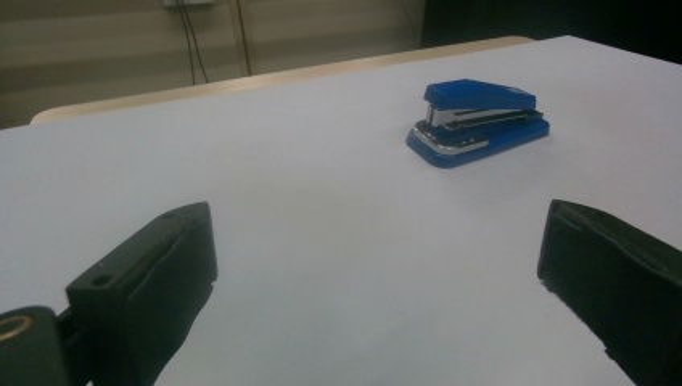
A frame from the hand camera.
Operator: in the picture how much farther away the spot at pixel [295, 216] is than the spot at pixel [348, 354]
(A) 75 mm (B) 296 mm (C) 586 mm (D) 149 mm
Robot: (A)
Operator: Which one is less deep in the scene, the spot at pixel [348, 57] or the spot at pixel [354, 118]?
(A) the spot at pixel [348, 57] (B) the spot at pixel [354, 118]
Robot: (B)
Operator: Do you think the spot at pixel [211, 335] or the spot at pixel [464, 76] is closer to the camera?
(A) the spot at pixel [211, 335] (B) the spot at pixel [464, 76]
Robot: (A)
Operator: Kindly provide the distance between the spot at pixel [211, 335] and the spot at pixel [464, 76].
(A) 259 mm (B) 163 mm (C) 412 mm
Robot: (C)
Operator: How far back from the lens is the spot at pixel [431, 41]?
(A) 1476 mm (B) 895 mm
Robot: (A)
